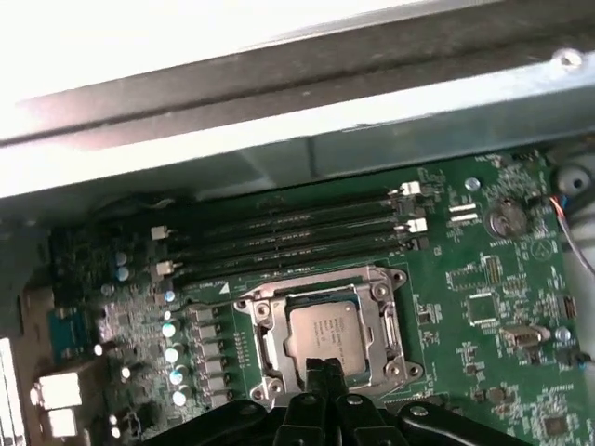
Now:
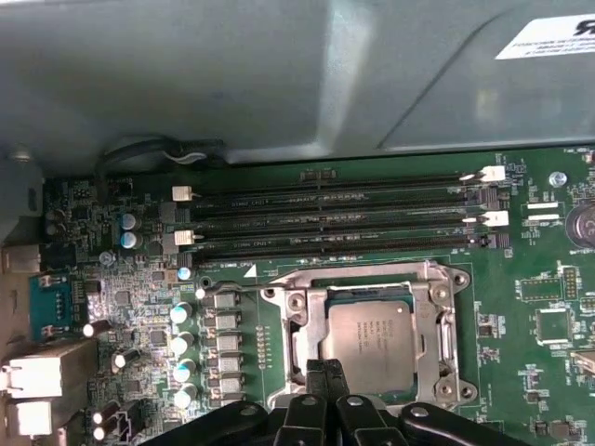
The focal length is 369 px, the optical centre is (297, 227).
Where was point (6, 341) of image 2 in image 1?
[34, 365]
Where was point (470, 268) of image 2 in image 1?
[406, 267]
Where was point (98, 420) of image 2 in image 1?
[113, 421]
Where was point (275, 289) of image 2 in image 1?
[246, 301]
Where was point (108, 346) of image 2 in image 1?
[116, 360]
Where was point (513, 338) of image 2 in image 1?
[449, 322]
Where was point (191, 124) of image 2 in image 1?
[153, 183]
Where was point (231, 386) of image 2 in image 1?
[218, 384]
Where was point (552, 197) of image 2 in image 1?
[470, 199]
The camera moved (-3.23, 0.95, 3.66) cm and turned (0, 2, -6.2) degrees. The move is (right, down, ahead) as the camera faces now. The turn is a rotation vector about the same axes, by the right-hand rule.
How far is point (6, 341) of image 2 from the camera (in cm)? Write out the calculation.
In image 1: (34, 365)
Lens distortion: small
With the camera's turn undone = (34, 365) rotated by (0, -2, 6.2) degrees = (0, 338)
Shift in x = 0 − 6 = -6 px, too small to triangulate
Depth ≈ 16.1 cm
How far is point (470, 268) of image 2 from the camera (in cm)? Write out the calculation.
In image 1: (406, 267)
Lens distortion: small
With the camera's turn undone = (406, 267) rotated by (0, -2, 6.2) degrees = (387, 277)
Shift in x = 387 − 470 = -83 px
Pixels from centre = 387 − 297 = 90 px
Depth = (focal length × move right − pixels from centre × move ahead) ÷ shift = (369 × (-3.23) − 90 × 3.66) ÷ (-83) = (-1191.87 − 329.4) ÷ (-83) = -1521.27 ÷ (-83) = 18.3 cm
